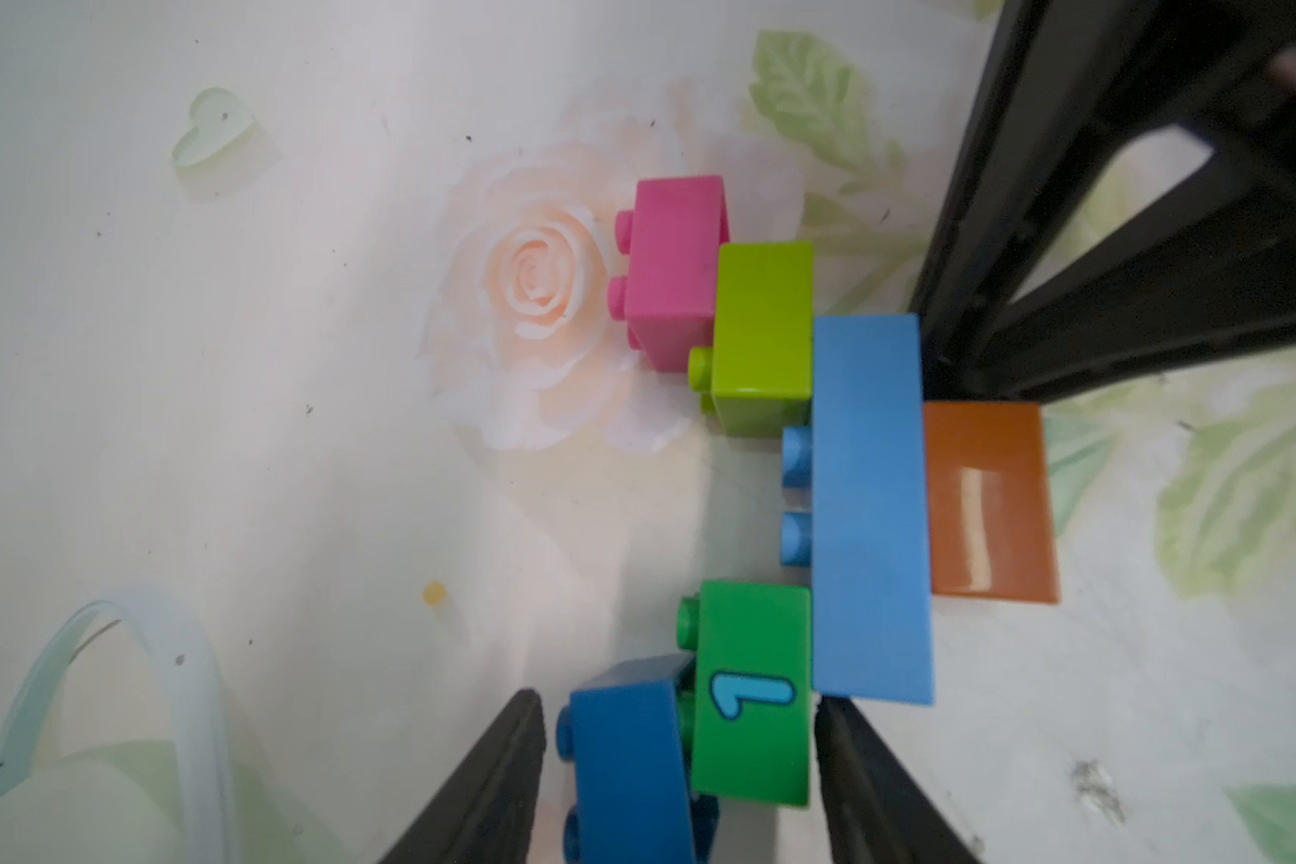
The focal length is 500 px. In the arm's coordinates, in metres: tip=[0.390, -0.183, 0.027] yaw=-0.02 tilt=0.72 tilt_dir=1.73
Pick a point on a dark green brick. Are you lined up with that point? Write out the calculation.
Dark green brick: pixel (751, 691)
Going straight down, the gripper lands at: (684, 719)
Error right in the picture ≈ 0.013 m
Error up in the picture ≈ 0.007 m
Picture right, in the arm's axes = (cos(yaw), sin(yaw)) = (cos(-0.02), sin(-0.02)) = (1.000, -0.020)
Picture up, in the arm's axes = (-sin(yaw), cos(yaw)) = (0.020, 1.000)
Move = error right * picture right + error up * picture up = 0.013 * (1.000, -0.020) + 0.007 * (0.020, 1.000) = (0.013, 0.007) m
Target = tip + move = (0.390, -0.183) + (0.013, 0.007) = (0.403, -0.176) m
Distance to move = sqrt(0.013^2 + 0.007^2) = 0.015 m
Lined up (within 0.02 m)? 0.015 < 0.02, so yes
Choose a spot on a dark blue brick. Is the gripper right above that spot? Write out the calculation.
Dark blue brick: pixel (630, 778)
Going straight down, the gripper lands at: (684, 719)
Error right in the picture ≈ -0.009 m
Error up in the picture ≈ -0.007 m
Picture right, in the arm's axes = (cos(yaw), sin(yaw)) = (cos(-0.02), sin(-0.02)) = (1.000, -0.020)
Picture up, in the arm's axes = (-sin(yaw), cos(yaw)) = (0.020, 1.000)
Move = error right * picture right + error up * picture up = -0.009 * (1.000, -0.020) + (-0.007) * (0.020, 1.000) = (-0.009, -0.007) m
Target = tip + move = (0.390, -0.183) + (-0.009, -0.007) = (0.381, -0.190) m
Distance to move = sqrt((-0.009)^2 + (-0.007)^2) = 0.011 m
Lined up (within 0.02 m)? 0.011 < 0.02, so yes
